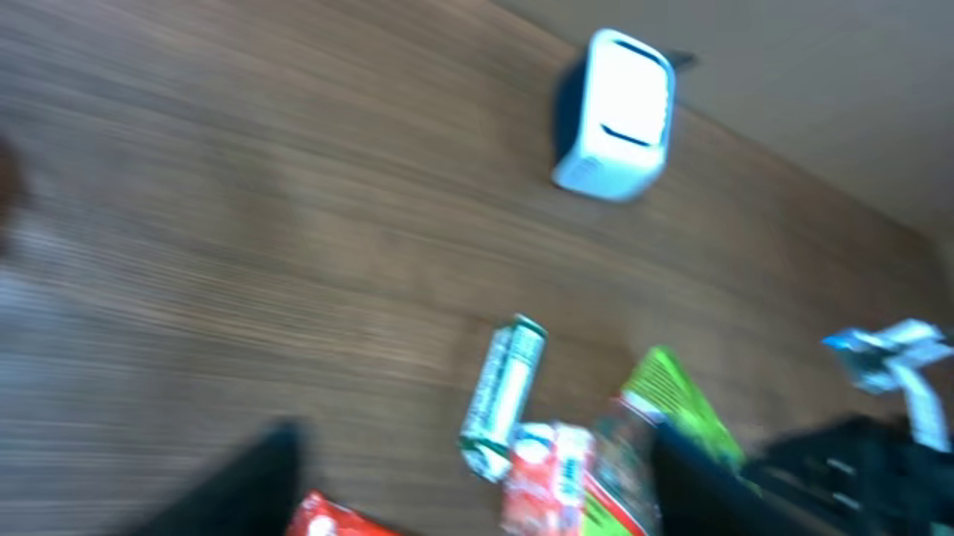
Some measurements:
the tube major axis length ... 112 millimeters
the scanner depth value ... 410 millimeters
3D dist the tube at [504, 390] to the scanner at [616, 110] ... 253 millimeters
